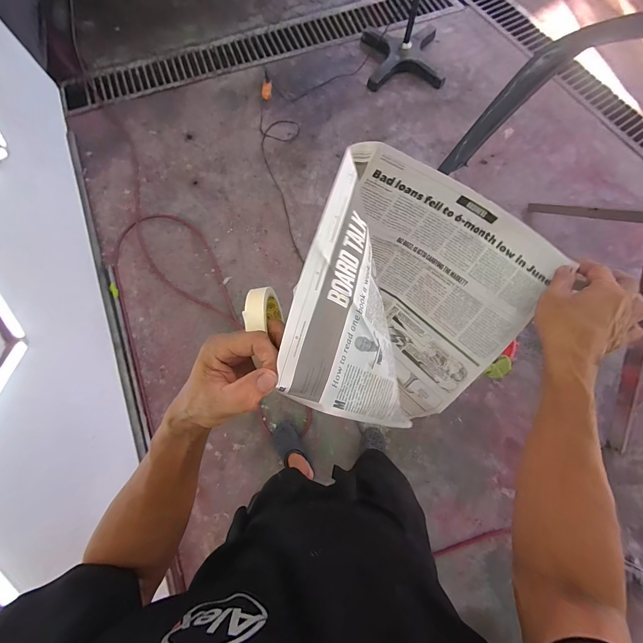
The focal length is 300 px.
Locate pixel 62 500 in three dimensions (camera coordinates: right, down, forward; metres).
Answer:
(-0.808, 0.560, 0.938)

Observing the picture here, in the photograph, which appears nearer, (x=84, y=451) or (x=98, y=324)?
(x=84, y=451)

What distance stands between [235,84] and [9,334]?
6.327ft

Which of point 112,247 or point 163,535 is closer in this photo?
point 163,535

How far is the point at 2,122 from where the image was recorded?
122.8 cm

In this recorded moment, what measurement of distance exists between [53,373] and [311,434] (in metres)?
1.02

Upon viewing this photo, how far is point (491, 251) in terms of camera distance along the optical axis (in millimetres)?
416

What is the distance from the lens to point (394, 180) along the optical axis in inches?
14.82

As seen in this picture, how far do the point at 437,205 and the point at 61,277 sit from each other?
162.4cm

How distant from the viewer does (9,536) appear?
76.5cm

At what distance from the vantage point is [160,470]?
12.26 inches

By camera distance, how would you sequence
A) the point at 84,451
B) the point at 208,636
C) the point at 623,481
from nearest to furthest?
1. the point at 208,636
2. the point at 84,451
3. the point at 623,481

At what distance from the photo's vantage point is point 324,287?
11.48 inches

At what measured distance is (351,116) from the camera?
6.187 feet

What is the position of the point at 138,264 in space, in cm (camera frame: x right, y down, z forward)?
(-95.5, -30.1, 157.2)

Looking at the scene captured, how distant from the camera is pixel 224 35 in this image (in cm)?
208.8

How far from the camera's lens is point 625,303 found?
0.34m

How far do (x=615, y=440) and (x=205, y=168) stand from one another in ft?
7.99

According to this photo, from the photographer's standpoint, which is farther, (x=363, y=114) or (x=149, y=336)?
(x=363, y=114)

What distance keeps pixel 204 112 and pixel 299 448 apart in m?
2.06

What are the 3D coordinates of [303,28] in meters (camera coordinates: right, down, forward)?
(-0.124, -2.068, 2.121)

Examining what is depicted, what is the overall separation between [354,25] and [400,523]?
2.92 m

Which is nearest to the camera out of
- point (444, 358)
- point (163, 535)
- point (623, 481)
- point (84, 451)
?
point (163, 535)
